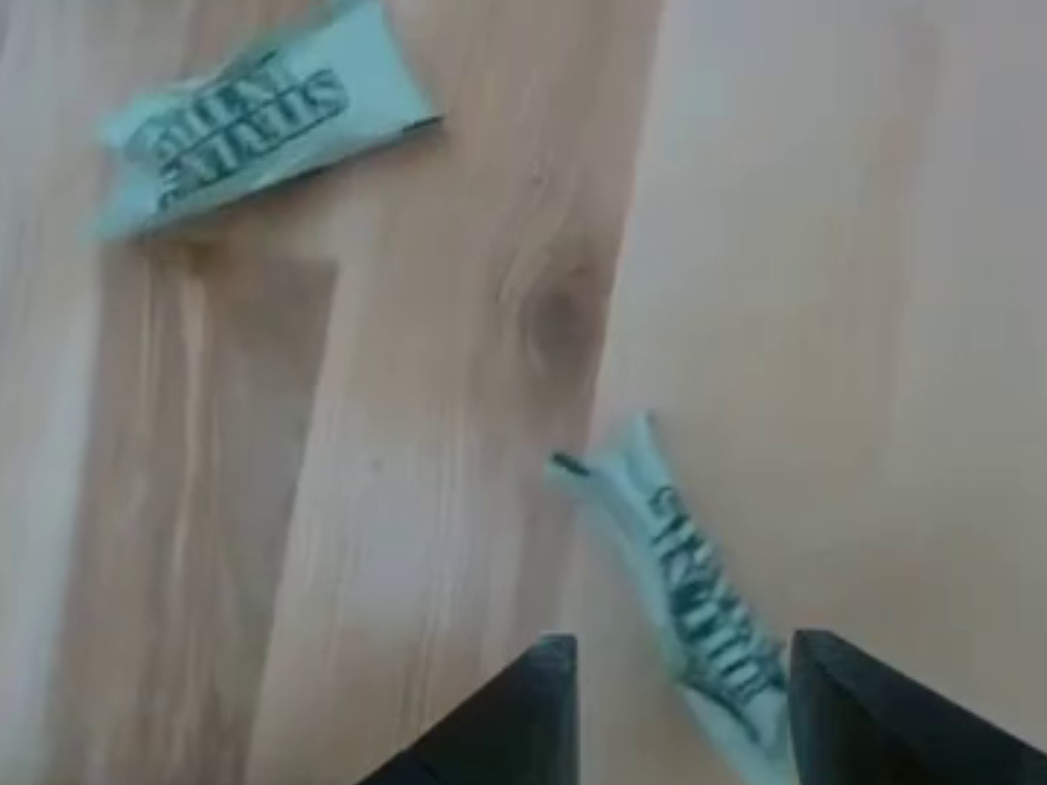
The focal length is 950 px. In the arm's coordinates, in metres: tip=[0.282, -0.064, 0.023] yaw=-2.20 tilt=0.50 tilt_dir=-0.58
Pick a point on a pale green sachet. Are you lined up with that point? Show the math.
Pale green sachet: pixel (721, 652)
Spot straight below the gripper: (685, 672)
Gap right in the image ~ 0.005 m
Gap up in the image ~ 0.004 m
Image right, in the arm's axes = (cos(yaw), sin(yaw)) = (cos(-2.20), sin(-2.20)) = (-0.589, -0.808)
Image up, in the arm's axes = (-sin(yaw), cos(yaw)) = (0.808, -0.589)
Move = gap right * image right + gap up * image up = 0.005 * (-0.589, -0.808) + 0.004 * (0.808, -0.589) = (0.000, -0.006) m
Target = tip + move = (0.282, -0.064) + (0.000, -0.006) = (0.282, -0.070) m
Distance to move = sqrt(0.000**2 + (-0.006)**2) = 0.006 m
Lined up (within 0.02 m)? 0.006 < 0.02, so yes
